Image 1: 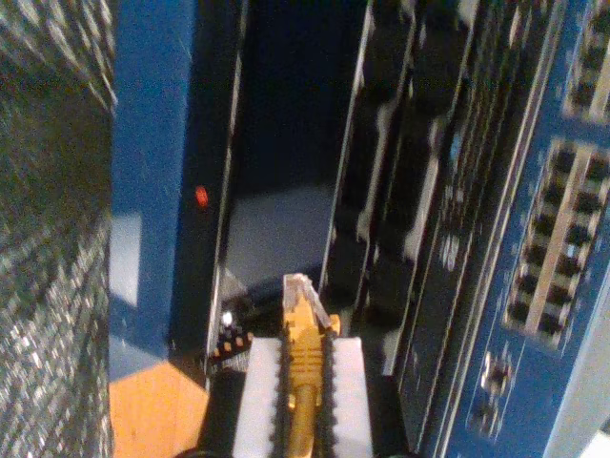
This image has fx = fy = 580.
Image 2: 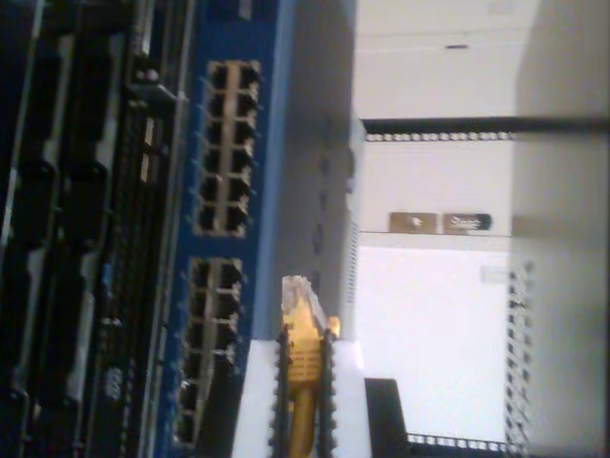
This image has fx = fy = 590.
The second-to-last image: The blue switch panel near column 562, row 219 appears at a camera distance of 24.3 cm.
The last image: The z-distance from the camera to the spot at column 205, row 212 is 29.0 cm.
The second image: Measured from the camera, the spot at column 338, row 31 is 41.8 cm away.
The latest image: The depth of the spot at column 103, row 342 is 28.0 cm.
